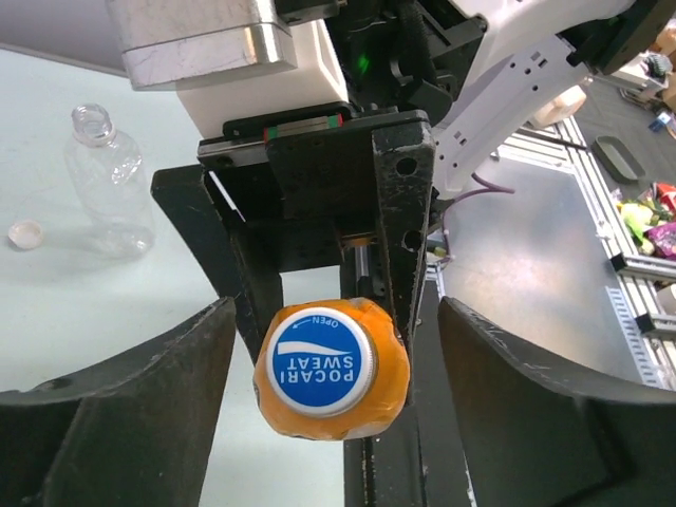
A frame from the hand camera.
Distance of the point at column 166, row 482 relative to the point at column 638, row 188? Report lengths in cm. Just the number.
280.7

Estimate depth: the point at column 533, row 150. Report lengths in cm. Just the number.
88.5

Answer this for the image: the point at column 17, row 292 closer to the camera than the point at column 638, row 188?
Yes

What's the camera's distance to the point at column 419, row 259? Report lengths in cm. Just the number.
17.3

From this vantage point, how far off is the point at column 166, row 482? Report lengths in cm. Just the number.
9.1

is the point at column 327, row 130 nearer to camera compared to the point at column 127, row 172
Yes

